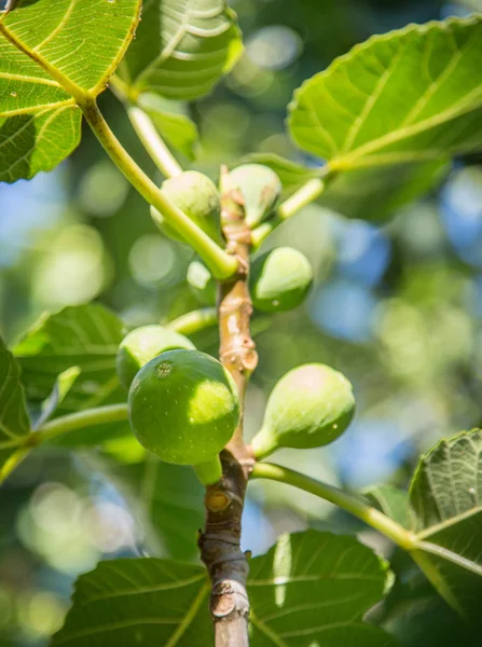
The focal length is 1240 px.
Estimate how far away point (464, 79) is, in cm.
56.1
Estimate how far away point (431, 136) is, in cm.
59.5
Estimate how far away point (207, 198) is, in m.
0.496
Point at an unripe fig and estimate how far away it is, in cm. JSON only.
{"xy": [184, 410], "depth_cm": 41.8}
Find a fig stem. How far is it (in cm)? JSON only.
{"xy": [234, 452], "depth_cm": 46.2}
